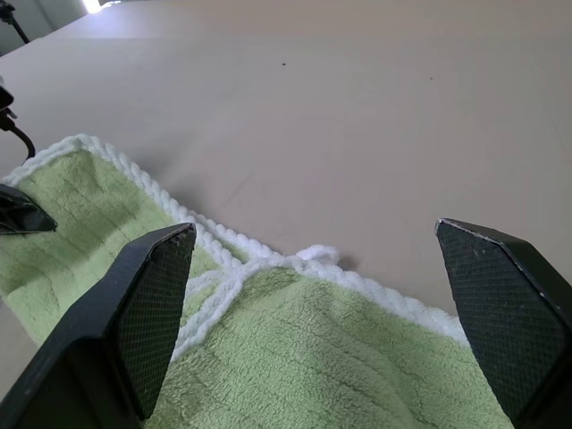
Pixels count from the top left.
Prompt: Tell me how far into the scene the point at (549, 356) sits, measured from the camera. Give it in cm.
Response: approximately 6.0 centimetres

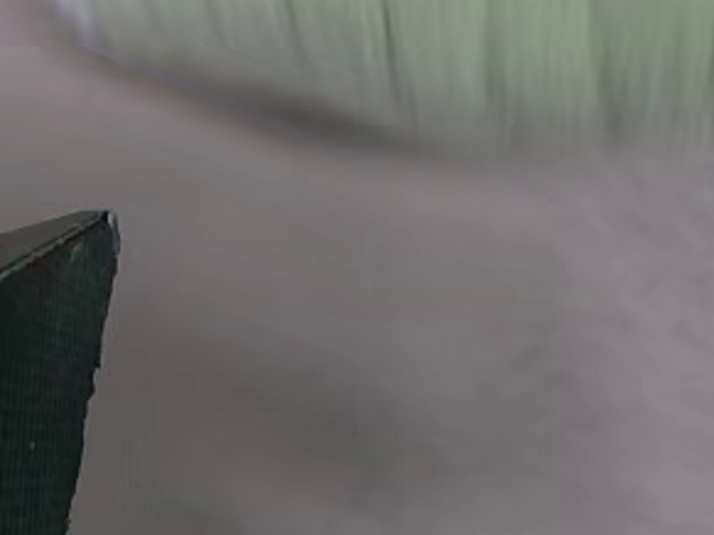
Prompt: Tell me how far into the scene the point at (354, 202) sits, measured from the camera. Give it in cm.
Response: approximately 15.3 centimetres

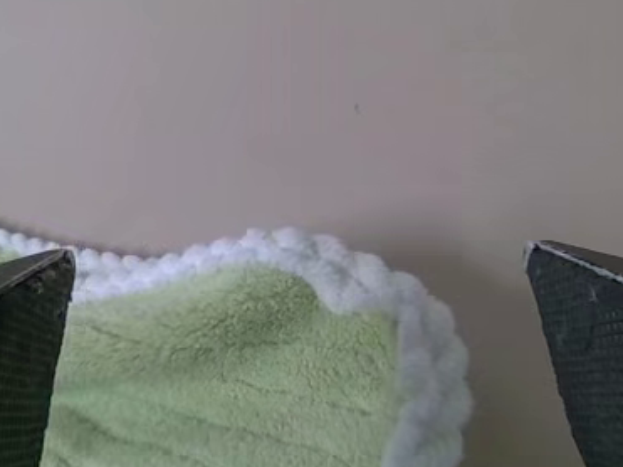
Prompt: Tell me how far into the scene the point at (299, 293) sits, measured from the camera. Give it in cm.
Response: approximately 13.5 centimetres

